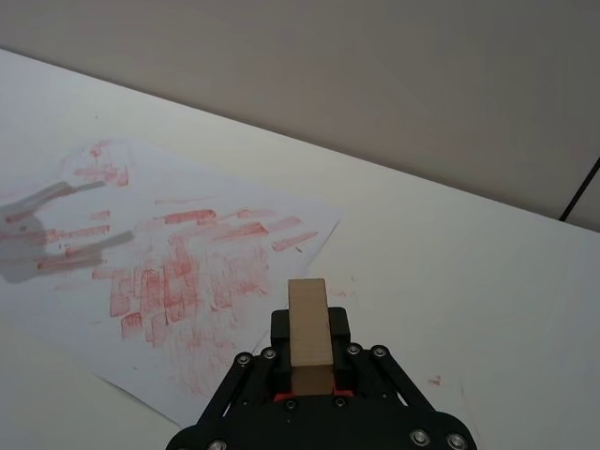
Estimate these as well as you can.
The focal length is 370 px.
### Which is nearest the camera out of the surface at 120,248 and the surface at 311,313?
the surface at 311,313

### Which one is closer to the lens, the surface at 329,189 or the stamp at 309,336, in this image?
the stamp at 309,336

### Does the camera see the surface at 112,82 at a greater distance than the surface at 176,157?
yes

### How far back from the lens is the surface at 358,179?
36.1 centimetres

### what is distance of the surface at 231,307 to the camera
24.4 centimetres

### Find the real distance, not the image one, between the surface at 311,313 and the surface at 120,248.
18.8 centimetres

